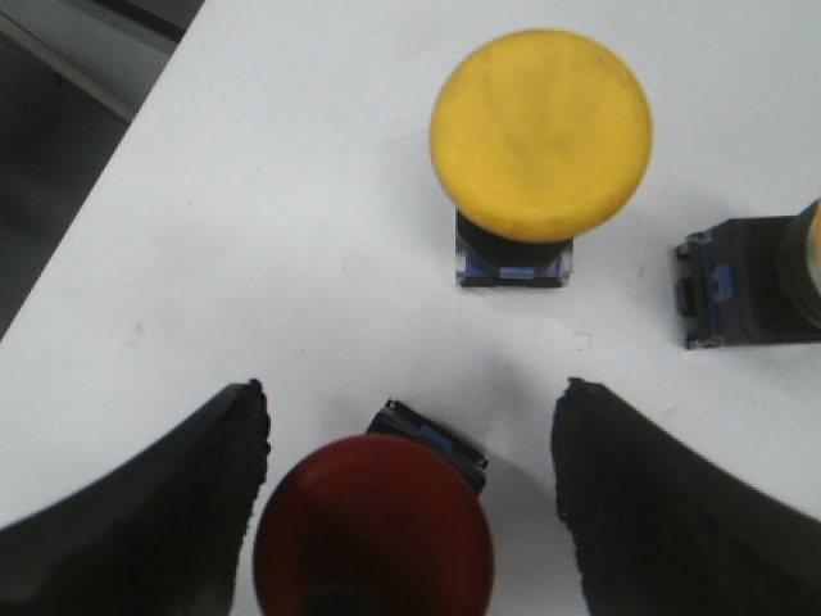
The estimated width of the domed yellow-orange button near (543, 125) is 3.8 centimetres.
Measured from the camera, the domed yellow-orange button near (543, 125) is 10.7 centimetres away.
